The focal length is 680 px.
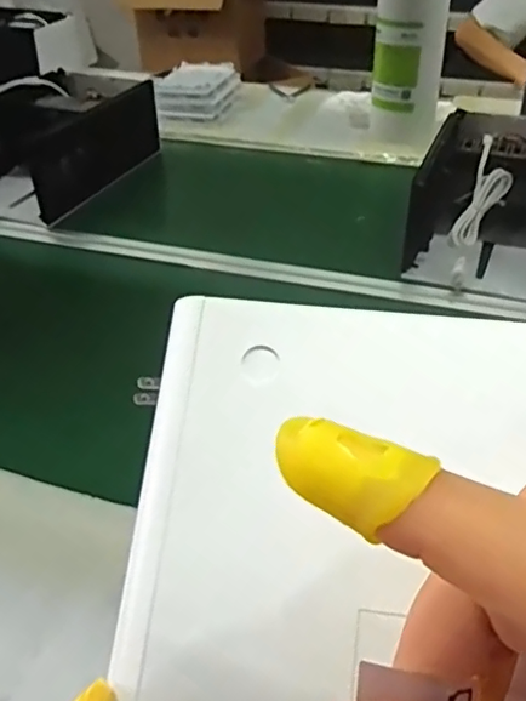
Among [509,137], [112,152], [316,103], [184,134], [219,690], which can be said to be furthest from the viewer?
[316,103]

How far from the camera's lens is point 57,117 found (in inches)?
44.65

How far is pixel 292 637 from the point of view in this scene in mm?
155

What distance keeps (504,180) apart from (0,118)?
2.726 ft

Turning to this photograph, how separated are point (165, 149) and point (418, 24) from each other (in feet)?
1.708

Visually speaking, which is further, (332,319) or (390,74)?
(390,74)

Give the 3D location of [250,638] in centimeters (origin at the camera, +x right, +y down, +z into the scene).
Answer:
(-0.3, 6.4, 15.5)

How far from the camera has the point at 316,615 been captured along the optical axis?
0.157 m

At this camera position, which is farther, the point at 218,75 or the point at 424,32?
the point at 218,75

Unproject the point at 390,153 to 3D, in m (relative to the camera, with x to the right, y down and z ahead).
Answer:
(0.244, -0.376, 1.281)

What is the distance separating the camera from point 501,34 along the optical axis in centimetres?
159.3

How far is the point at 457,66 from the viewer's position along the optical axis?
2135 millimetres

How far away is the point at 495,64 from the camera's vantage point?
1.632 meters

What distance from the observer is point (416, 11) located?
1159 millimetres

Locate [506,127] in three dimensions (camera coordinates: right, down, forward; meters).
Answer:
(0.390, -0.357, 1.069)

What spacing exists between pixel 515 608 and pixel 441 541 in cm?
1.2

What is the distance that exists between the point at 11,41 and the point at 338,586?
1.868 metres

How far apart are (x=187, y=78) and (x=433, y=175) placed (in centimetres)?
65.3

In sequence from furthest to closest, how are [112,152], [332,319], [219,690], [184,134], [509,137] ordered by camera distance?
[184,134]
[112,152]
[509,137]
[332,319]
[219,690]

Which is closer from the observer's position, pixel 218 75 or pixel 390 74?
pixel 390 74

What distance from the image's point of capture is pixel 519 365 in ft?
0.542

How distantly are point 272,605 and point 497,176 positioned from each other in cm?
89.7

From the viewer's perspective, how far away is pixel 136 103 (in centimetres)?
117.4
